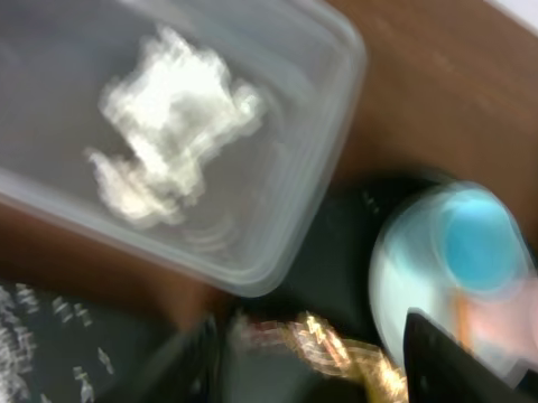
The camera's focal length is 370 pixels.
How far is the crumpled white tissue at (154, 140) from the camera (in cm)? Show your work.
Real span ≈ 15.1 cm
Endpoints: (104, 203), (220, 58)
Span in pixels = sqrt((220 - 104)^2 + (203 - 58)^2) = 186 px
Depth = focal length * real span / span in pixels = 370 * 15.1 / 186 = 30.0 cm
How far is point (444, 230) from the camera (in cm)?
26.2
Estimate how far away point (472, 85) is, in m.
0.418
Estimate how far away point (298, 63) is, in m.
0.340
